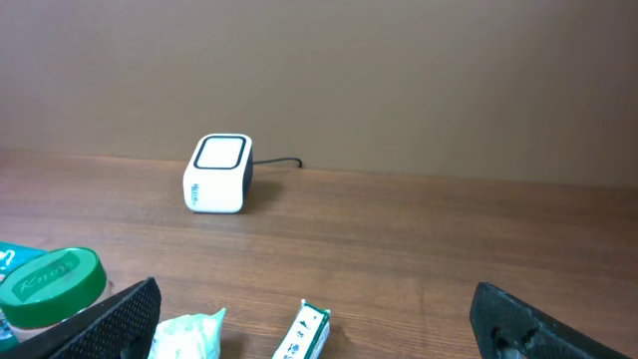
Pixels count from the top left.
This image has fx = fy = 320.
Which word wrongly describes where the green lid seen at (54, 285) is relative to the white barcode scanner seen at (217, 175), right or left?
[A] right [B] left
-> [A]
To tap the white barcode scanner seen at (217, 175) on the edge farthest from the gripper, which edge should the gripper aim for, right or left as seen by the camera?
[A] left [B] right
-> [A]
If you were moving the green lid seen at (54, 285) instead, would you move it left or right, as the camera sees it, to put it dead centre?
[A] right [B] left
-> [A]
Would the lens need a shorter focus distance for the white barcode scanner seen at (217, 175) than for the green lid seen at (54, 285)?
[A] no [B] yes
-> [A]
